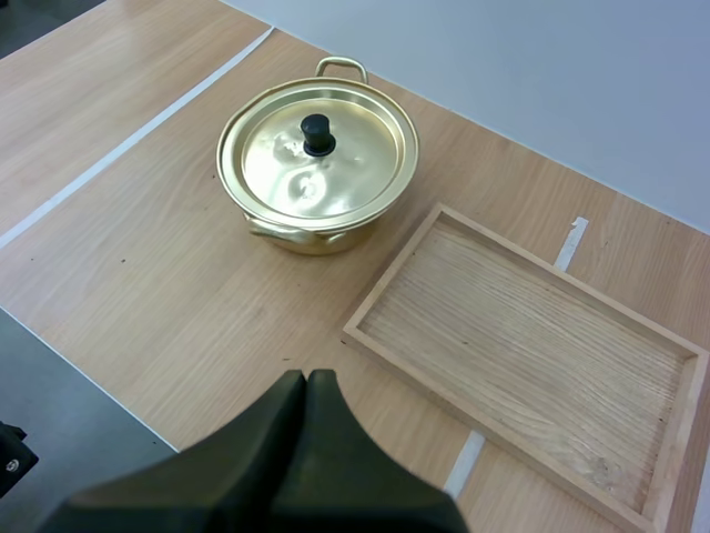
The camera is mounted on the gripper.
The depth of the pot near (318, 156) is 36 centimetres.
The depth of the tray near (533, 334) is 37 centimetres.
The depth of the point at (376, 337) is 36 centimetres.
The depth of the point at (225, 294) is 38 centimetres.
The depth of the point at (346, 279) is 40 centimetres.
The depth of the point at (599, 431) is 33 centimetres.
